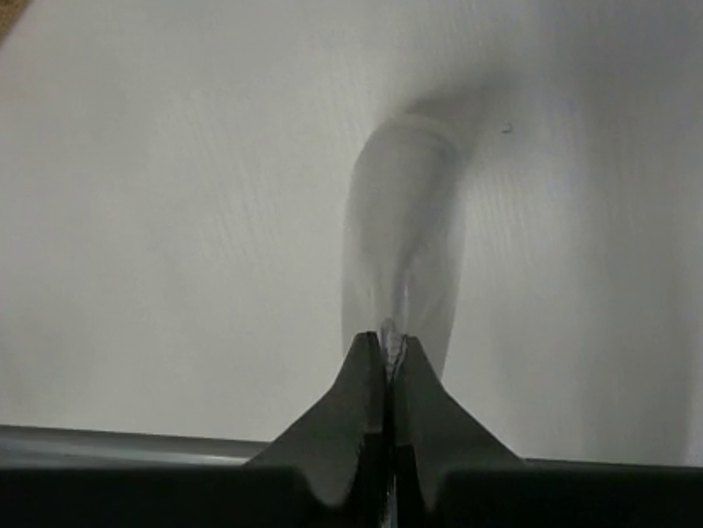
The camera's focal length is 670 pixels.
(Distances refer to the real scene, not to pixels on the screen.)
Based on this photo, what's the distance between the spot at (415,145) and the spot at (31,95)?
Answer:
225 millimeters
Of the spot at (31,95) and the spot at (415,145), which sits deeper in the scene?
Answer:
the spot at (31,95)
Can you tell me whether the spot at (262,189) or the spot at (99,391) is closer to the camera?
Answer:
the spot at (262,189)
